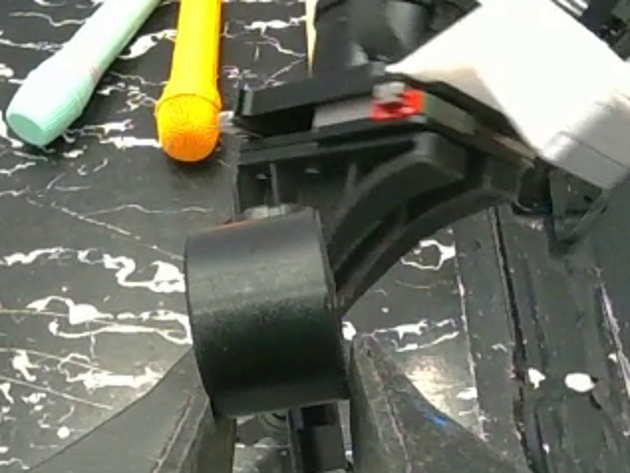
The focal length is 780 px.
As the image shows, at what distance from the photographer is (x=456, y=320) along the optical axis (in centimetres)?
52.3

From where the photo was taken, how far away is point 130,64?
2.063ft

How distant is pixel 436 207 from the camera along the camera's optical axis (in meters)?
0.282

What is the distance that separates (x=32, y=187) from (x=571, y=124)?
17.33 inches

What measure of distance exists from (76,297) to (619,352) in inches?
14.29

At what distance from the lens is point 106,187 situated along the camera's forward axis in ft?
1.850

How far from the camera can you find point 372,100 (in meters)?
0.260

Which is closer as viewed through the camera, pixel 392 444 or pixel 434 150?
pixel 392 444

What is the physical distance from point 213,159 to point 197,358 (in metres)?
0.474

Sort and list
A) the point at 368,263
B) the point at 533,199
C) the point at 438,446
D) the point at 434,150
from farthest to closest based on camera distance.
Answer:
the point at 533,199, the point at 368,263, the point at 434,150, the point at 438,446

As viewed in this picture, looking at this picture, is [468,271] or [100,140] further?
[100,140]

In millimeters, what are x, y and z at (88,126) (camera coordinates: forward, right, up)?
(593, -173, 84)

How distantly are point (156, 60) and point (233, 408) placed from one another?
1.812ft

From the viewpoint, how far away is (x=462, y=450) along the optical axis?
9.0 centimetres

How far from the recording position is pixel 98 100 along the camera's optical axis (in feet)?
1.992

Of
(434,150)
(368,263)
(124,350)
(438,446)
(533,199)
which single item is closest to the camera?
(438,446)

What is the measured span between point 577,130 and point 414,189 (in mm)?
63

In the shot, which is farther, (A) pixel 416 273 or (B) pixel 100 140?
(B) pixel 100 140

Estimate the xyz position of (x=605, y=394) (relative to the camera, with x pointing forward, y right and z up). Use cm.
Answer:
(50.1, 18.7, -10.2)

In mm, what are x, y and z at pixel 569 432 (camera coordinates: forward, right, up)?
(490, 161, -124)

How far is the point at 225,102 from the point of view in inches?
24.11

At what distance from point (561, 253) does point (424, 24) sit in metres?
0.320

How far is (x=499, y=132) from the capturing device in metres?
0.269
